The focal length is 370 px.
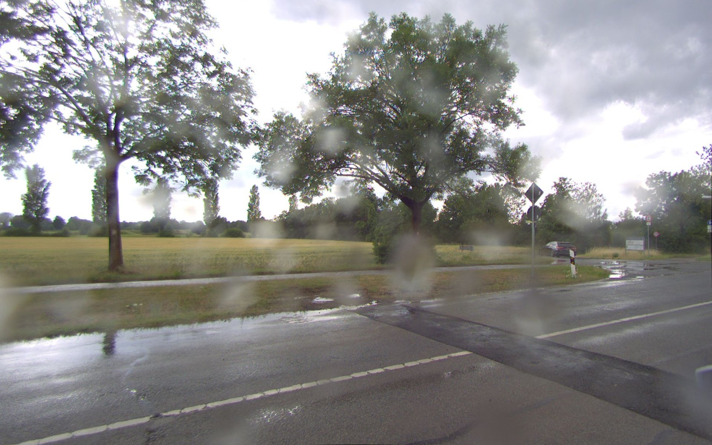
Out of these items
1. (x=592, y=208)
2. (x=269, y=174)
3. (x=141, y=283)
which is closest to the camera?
(x=141, y=283)

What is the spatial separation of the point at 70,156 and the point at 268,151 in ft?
31.0

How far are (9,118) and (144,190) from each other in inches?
237

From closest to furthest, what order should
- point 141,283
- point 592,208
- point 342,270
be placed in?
point 141,283, point 342,270, point 592,208

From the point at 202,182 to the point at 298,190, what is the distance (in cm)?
433

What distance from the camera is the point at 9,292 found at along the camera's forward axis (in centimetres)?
852

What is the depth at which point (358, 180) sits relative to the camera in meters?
25.0

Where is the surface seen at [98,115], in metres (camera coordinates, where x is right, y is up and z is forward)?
(-7.83, 3.18, 11.00)

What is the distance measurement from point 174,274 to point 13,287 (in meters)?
4.36

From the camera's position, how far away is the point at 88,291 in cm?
888

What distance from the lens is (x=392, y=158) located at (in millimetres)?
17018

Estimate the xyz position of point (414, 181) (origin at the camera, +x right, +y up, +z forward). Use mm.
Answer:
(2876, 2185, 18950)

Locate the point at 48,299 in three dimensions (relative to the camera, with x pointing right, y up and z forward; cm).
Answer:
(-684, -158, 804)

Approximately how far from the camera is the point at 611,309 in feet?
23.6

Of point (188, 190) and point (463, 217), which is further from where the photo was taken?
point (463, 217)

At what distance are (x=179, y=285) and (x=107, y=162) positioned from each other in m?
6.97

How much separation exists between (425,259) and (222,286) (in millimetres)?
12311

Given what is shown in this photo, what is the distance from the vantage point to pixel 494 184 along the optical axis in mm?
66346

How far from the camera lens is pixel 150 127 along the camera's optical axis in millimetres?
11779

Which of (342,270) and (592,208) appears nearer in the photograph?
(342,270)

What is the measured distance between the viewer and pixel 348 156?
71.1ft

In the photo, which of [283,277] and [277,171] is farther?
[277,171]

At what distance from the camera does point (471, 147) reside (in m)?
20.2
